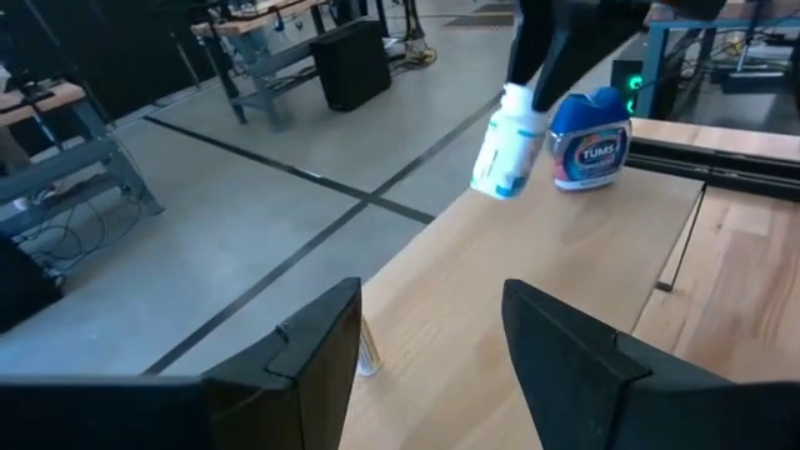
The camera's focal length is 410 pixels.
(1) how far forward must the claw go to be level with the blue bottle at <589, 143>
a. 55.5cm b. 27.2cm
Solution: b
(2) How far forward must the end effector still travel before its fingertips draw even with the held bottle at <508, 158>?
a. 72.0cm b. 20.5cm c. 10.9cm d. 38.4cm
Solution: b
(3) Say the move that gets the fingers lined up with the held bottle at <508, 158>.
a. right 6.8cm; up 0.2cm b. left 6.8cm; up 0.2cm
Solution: a
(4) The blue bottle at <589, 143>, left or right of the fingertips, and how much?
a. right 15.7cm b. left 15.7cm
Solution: a
